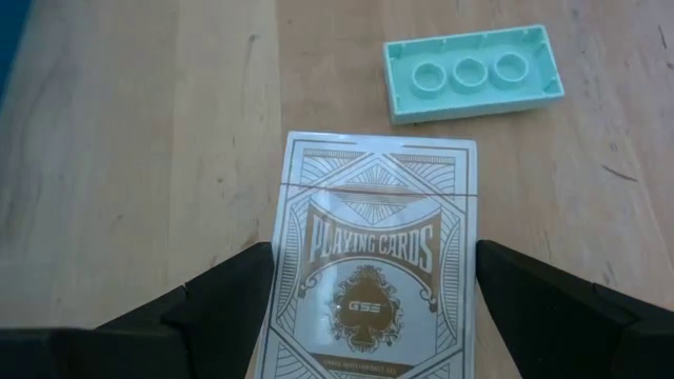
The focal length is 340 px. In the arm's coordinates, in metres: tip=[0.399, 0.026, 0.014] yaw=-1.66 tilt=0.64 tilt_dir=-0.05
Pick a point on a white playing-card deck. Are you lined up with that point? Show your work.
White playing-card deck: pixel (371, 262)
Spot straight below the gripper: (371, 252)
Error right in the image ~ 0.000 m
Error up in the image ~ -0.003 m
Image right, in the arm's axes = (cos(yaw), sin(yaw)) = (cos(-1.66), sin(-1.66)) = (-0.089, -0.996)
Image up, in the arm's axes = (-sin(yaw), cos(yaw)) = (0.996, -0.089)
Move = error right * image right + error up * image up = 0.000 * (-0.089, -0.996) + (-0.003) * (0.996, -0.089) = (-0.003, 0.000) m
Goal = tip + move = (0.399, 0.026) + (-0.003, 0.000) = (0.396, 0.026) m
Distance to move = sqrt((-0.003)**2 + 0.000**2) = 0.003 m
Lined up (within 0.02 m)? 0.003 < 0.02, so yes
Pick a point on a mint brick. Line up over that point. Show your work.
Mint brick: pixel (475, 73)
Spot straight below the gripper: (371, 252)
Error right in the image ~ 0.044 m
Error up in the image ~ 0.070 m
Image right, in the arm's axes = (cos(yaw), sin(yaw)) = (cos(-1.66), sin(-1.66)) = (-0.089, -0.996)
Image up, in the arm's axes = (-sin(yaw), cos(yaw)) = (0.996, -0.089)
Move = error right * image right + error up * image up = 0.044 * (-0.089, -0.996) + 0.070 * (0.996, -0.089) = (0.066, -0.050) m
Goal = tip + move = (0.399, 0.026) + (0.066, -0.050) = (0.465, -0.024) m
Distance to move = sqrt(0.066**2 + (-0.050)**2) = 0.083 m
Lined up before moving (within 0.02 m)? 0.083 >= 0.02, so no
